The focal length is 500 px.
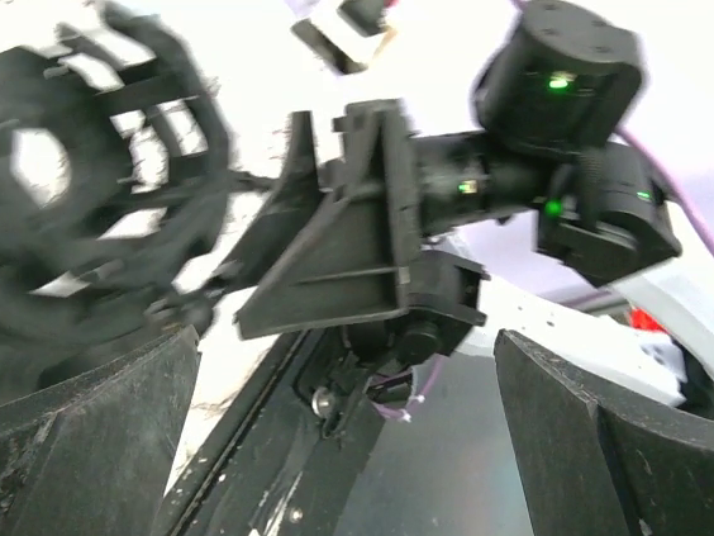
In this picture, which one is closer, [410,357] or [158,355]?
[158,355]

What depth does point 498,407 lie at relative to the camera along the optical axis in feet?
2.273

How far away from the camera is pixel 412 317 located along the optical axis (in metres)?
0.409

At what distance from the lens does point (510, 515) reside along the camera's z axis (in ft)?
2.095

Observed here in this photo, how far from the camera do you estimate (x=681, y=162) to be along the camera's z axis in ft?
1.904

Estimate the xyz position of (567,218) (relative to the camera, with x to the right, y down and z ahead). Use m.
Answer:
(0.116, -0.027, 0.270)

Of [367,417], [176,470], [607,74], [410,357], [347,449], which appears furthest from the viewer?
[367,417]

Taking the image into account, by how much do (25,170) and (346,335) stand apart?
0.294m

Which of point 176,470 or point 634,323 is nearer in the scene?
point 176,470

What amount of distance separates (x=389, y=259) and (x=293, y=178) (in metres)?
0.096

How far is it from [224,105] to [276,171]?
0.079 metres

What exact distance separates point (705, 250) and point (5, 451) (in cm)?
39.1

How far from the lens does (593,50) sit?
230 mm

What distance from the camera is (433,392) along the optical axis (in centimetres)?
59.2

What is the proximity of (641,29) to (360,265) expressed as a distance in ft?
1.574

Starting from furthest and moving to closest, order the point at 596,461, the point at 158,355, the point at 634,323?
1. the point at 634,323
2. the point at 158,355
3. the point at 596,461

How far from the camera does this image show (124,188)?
0.159 meters

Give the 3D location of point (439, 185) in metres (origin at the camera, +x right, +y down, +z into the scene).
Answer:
(0.045, -0.044, 0.269)

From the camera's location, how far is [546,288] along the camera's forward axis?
0.753 metres

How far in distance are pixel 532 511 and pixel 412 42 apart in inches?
23.70

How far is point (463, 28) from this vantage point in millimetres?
583

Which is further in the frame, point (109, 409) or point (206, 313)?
point (206, 313)

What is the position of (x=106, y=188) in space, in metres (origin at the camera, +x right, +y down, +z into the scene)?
(-0.077, -0.024, 0.153)
